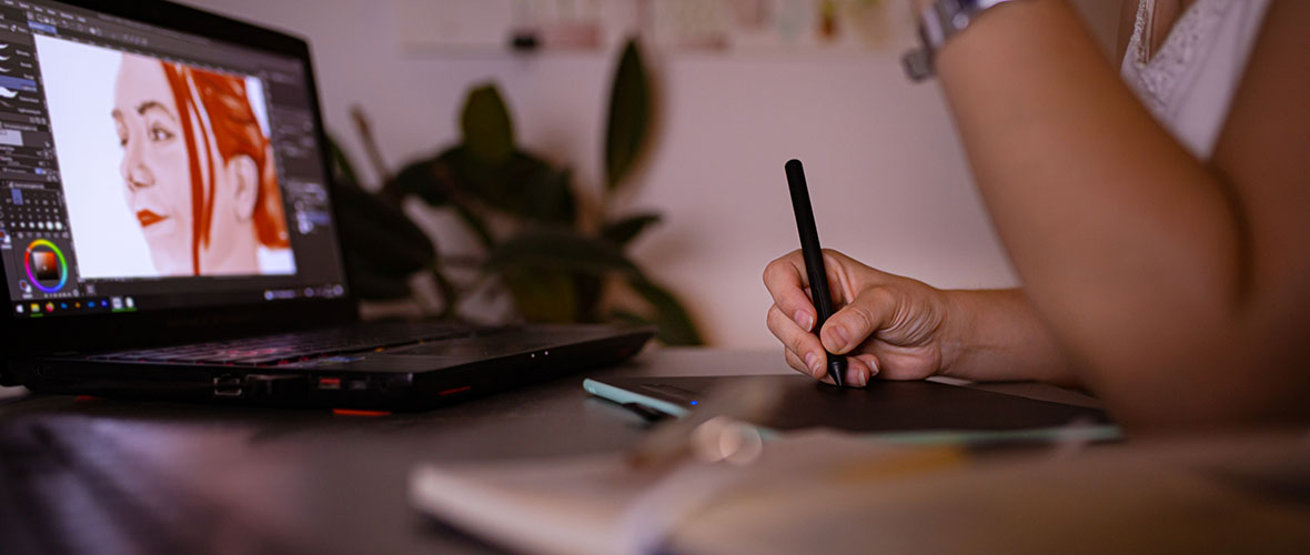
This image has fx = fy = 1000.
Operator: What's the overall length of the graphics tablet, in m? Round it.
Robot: 0.28 metres
